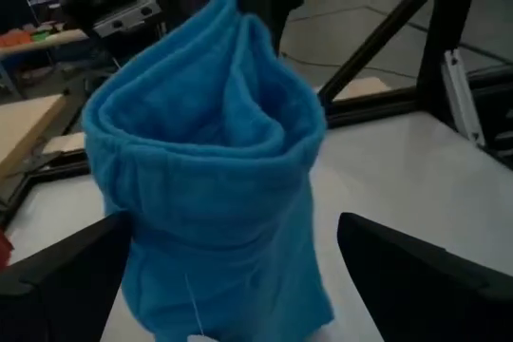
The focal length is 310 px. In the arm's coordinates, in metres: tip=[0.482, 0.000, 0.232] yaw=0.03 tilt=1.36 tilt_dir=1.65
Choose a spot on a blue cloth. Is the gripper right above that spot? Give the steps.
Blue cloth: at (205, 118)
Where the gripper would land: (249, 255)
Error right in the picture ≈ -0.007 m
Error up in the picture ≈ 0.026 m
Picture right, in the arm's axes = (cos(yaw), sin(yaw)) = (cos(0.03), sin(0.03)) = (1.000, 0.030)
Picture up, in the arm's axes = (-sin(yaw), cos(yaw)) = (-0.030, 1.000)
Move = error right × picture right + error up × picture up = -0.007 × (1.000, 0.030) + 0.026 × (-0.030, 1.000) = (-0.008, 0.026) m
New position = tip + move = (0.482, 0.000) + (-0.008, 0.026) = (0.474, 0.026) m
Distance to move = √((-0.008)² + 0.026²) = 0.027 m
Lined up (within 0.02 m)? 0.027 ≥ 0.02, so no
